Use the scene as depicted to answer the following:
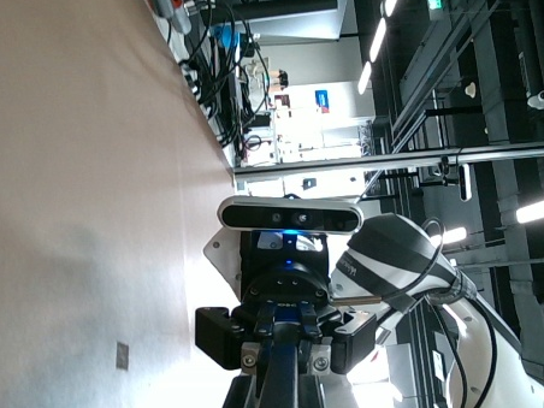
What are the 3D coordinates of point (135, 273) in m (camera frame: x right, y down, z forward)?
(-0.148, 0.076, 0.517)

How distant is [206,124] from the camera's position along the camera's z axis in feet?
3.725

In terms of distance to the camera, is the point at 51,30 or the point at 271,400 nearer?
the point at 271,400

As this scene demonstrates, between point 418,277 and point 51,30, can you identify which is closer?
point 51,30

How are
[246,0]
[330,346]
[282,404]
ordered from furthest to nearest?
[246,0] > [330,346] > [282,404]

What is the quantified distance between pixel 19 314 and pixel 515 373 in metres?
0.572

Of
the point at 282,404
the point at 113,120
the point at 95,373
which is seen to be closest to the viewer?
the point at 282,404

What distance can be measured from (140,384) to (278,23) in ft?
3.212

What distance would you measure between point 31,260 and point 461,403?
54.4cm

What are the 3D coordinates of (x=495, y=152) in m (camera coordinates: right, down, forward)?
(0.755, -0.176, 1.530)

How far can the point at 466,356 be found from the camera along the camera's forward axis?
597 mm

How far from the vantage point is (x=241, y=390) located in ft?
0.484

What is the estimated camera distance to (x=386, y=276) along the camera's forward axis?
1.769ft

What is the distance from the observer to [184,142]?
2.847 ft

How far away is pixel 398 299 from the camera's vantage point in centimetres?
54.9

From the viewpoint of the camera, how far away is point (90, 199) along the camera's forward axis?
42.7 cm

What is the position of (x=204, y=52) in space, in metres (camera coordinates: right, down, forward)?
(-0.149, -0.335, 1.062)

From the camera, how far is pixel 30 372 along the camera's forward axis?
0.301m

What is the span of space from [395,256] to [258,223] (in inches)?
10.82

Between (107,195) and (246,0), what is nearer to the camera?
(107,195)

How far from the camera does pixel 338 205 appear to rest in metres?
0.317

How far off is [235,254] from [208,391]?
1.862 feet

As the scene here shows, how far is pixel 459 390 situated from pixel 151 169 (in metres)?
0.512
